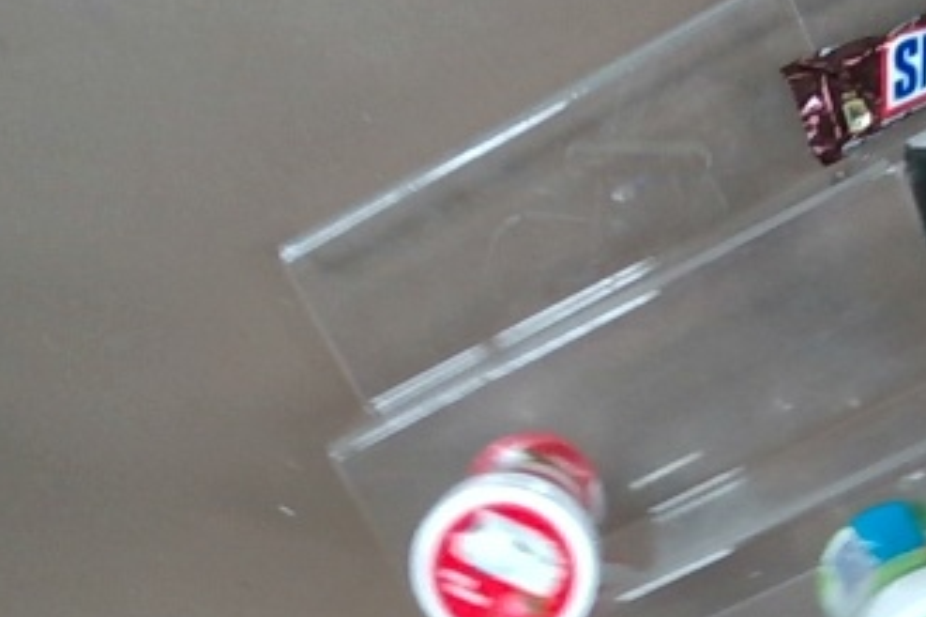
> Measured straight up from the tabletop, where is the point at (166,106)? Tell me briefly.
The point at (166,106) is 0.0in above the tabletop.
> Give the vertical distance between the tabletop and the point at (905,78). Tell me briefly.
The point at (905,78) is 1.9in above the tabletop.
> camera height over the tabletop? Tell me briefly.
The camera is 18.9in above the tabletop.
